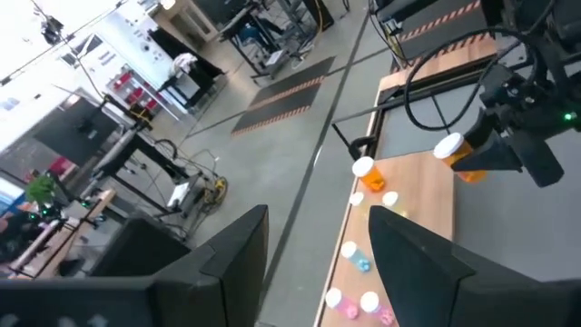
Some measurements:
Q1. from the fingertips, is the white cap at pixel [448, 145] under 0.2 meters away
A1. no

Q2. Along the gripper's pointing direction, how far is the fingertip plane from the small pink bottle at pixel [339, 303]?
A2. Around 24 centimeters to go.

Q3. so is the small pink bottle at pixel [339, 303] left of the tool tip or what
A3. no

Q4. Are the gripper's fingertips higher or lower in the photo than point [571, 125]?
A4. In the photo, the gripper's fingertips appear lower than point [571, 125].

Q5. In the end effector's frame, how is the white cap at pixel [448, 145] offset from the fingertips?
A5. The gripper should go 21 centimeters right, 6 centimeters down and 30 centimeters forward.

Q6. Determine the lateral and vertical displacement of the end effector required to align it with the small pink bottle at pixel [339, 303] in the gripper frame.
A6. Move 6 centimeters right and 28 centimeters down.

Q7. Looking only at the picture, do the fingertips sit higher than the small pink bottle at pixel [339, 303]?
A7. Yes.

